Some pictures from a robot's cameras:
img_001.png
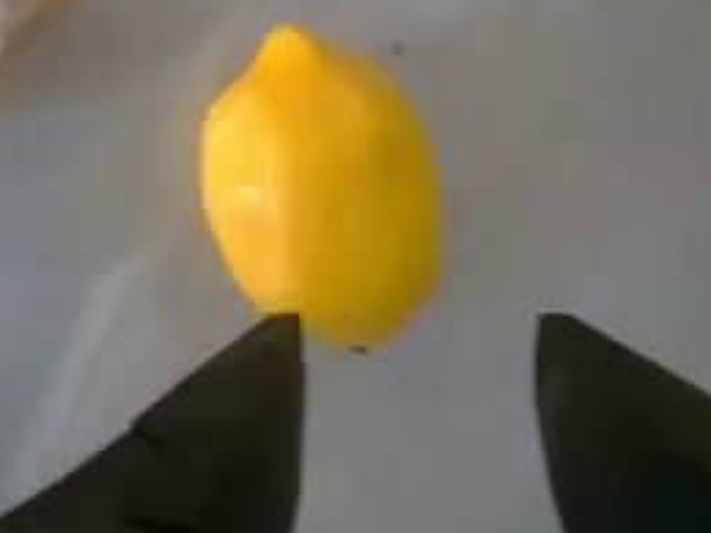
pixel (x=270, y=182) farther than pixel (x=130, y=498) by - 11.1 centimeters
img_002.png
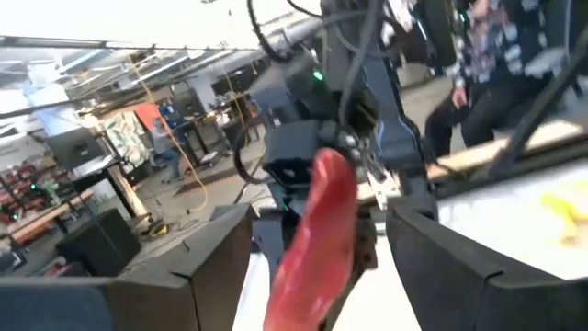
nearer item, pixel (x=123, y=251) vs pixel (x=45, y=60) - pixel (x=123, y=251)
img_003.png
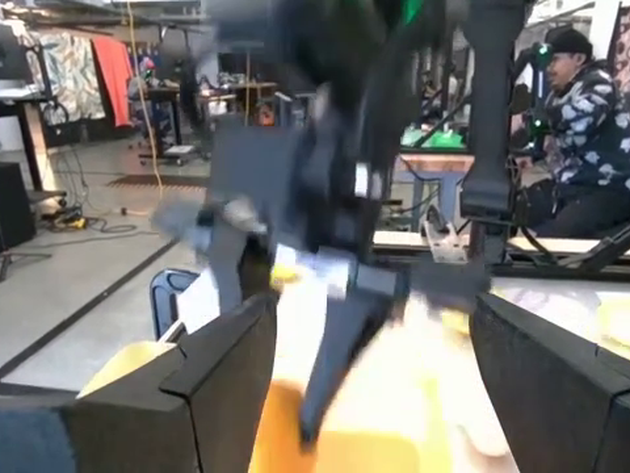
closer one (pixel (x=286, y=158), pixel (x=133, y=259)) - pixel (x=286, y=158)
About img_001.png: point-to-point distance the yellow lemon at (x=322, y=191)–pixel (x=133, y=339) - 6.9 centimeters
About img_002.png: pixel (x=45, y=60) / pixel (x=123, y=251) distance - 324.5 centimeters
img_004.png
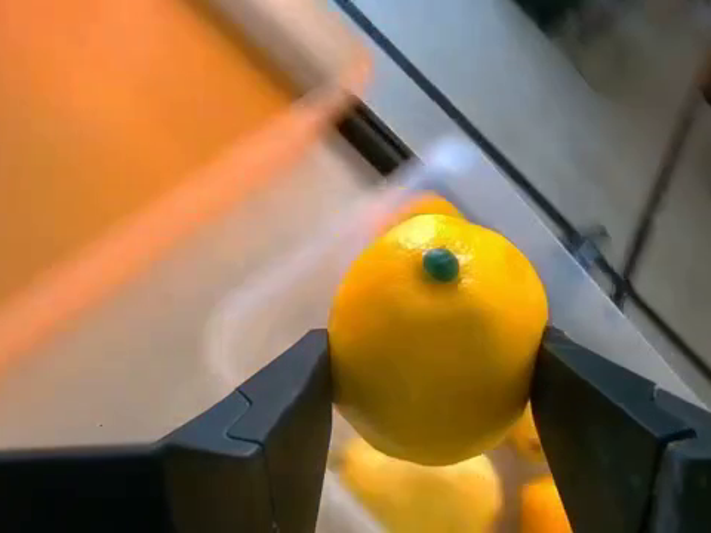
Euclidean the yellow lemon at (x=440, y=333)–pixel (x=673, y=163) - 285.0 centimeters
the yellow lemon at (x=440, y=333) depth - 8.8 centimeters
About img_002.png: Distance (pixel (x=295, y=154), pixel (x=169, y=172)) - 521.0 centimeters
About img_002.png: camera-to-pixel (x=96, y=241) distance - 283.8 centimeters
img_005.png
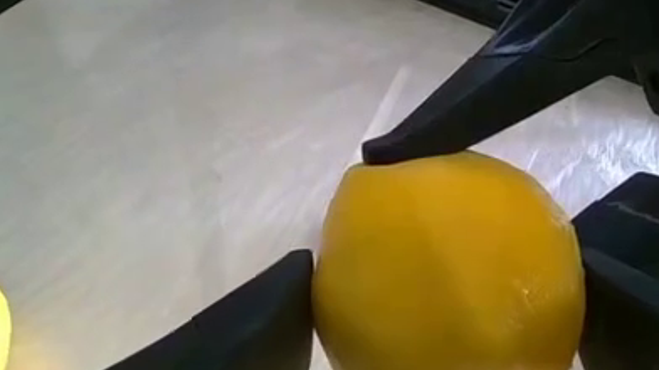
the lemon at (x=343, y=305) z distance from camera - 9.2 centimeters
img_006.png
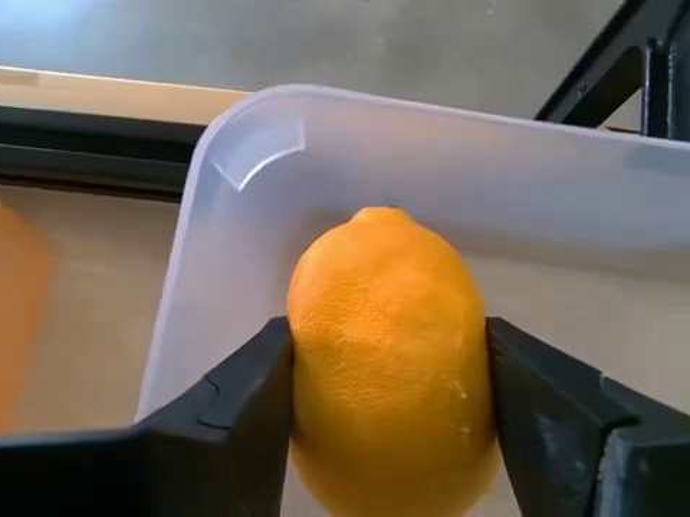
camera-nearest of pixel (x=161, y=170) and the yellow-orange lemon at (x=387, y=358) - the yellow-orange lemon at (x=387, y=358)
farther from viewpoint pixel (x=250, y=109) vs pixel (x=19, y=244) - pixel (x=19, y=244)
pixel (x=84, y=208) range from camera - 15.3 centimeters
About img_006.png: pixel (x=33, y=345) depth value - 14.4 centimeters
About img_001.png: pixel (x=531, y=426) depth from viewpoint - 25.5 centimeters
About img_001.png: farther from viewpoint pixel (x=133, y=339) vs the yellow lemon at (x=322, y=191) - pixel (x=133, y=339)
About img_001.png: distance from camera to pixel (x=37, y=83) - 19.2 centimeters
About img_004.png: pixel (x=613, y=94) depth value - 238.4 centimeters
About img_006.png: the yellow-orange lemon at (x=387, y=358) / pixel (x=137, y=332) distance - 9.1 centimeters
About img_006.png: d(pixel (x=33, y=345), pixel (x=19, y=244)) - 3.3 centimeters
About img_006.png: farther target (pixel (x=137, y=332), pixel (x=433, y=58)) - pixel (x=433, y=58)
